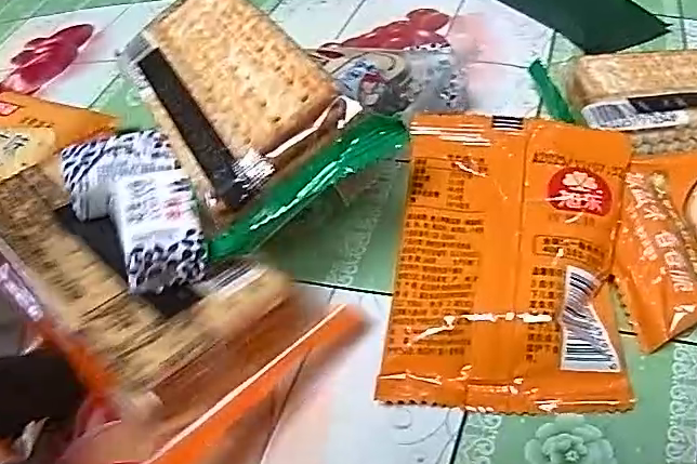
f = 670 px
### When the dark green cloth located at (x=589, y=13) is moved over to the orange snack packet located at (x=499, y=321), does it end up farther from the camera or closer to it?
closer

### Is the orange snack packet under 0.034 m across?
no

### Horizontal centring check: should the orange snack packet move left or right, with the camera held still?
left

